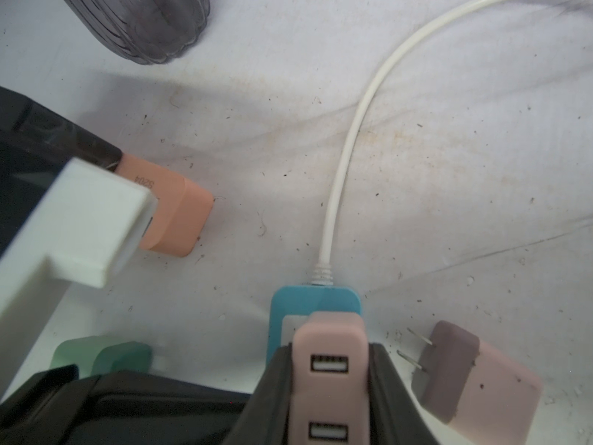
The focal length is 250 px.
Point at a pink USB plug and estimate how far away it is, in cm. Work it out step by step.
Position in the image: (329, 414)
Opposite edges: (292, 378), (367, 378)
Size in the image = 367 - 292 = 75 px
True size ≈ 2.4 cm
Depth = focal length · true size / size in the image = 250 · 2.4 / 75 = 8.0 cm
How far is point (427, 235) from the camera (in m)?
0.163
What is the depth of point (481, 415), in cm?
11.5
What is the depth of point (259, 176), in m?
0.187
